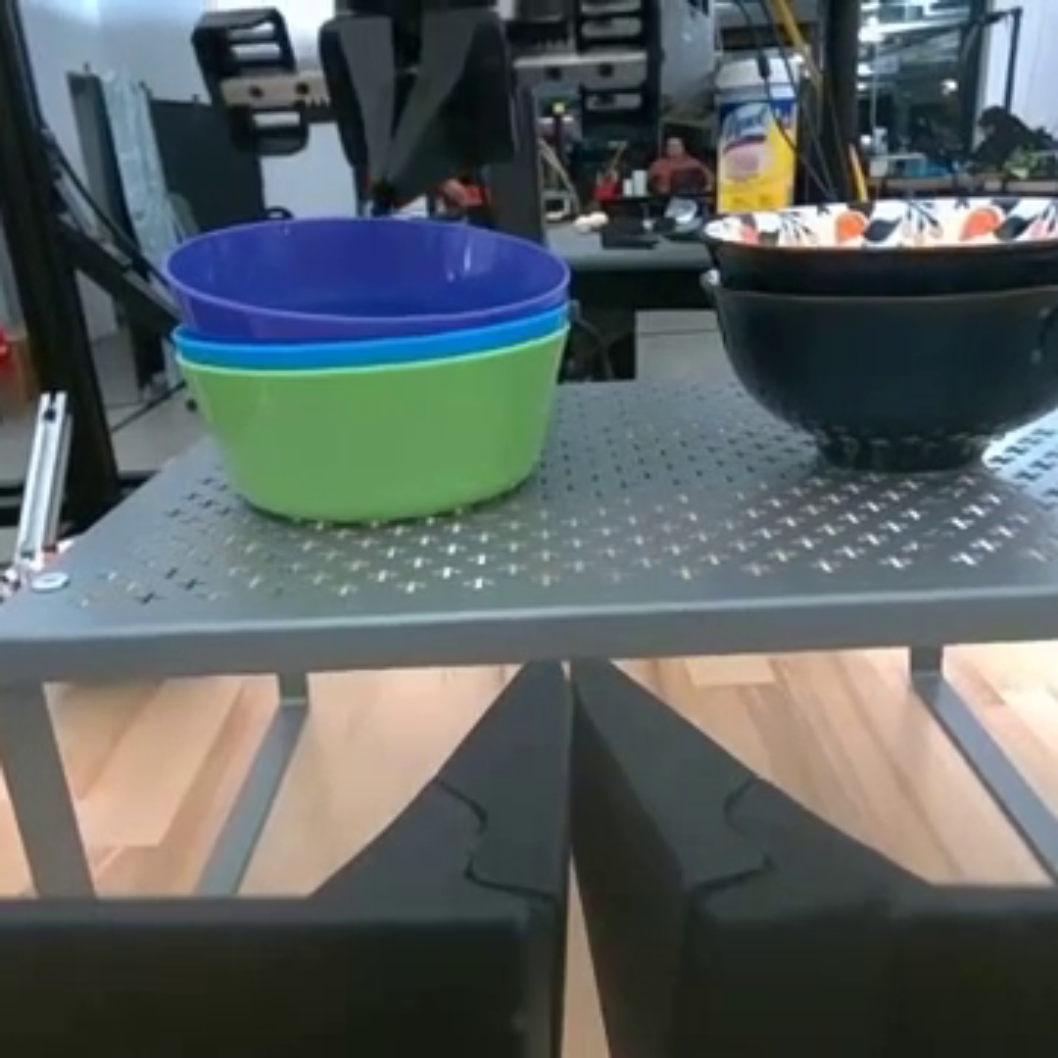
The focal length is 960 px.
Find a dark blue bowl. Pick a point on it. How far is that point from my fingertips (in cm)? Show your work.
Where the fingertips would meet: at (578, 697), depth ≈ 10.9 cm
Dark blue bowl: at (333, 277), depth ≈ 31.8 cm
Forward = object depth - fingertip depth = 31.8 - 10.9 = 20.9 cm
Right of the fingertips ≈ -6.1 cm
Down from the fingertips ≈ -10.4 cm
Total distance = √(forward² + right² + down²) = √(20.9² + (-6.1)² + (-10.4)²) = 24.1 cm
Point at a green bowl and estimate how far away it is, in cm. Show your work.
Position in the image: (407, 439)
Edges: (222, 444), (547, 419)
Span in the image = √((547 - 222)² + (444 - 419)²) = 326 px
True span ≈ 9.2 cm
Distance from the camera = focal length × true span / span in the image = 960 × 9.2 / 326 = 27.1 cm
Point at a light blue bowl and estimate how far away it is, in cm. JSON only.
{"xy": [433, 348], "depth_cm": 23.9}
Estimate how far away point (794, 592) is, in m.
0.207
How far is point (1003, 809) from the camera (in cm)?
36.4
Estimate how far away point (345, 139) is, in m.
0.378
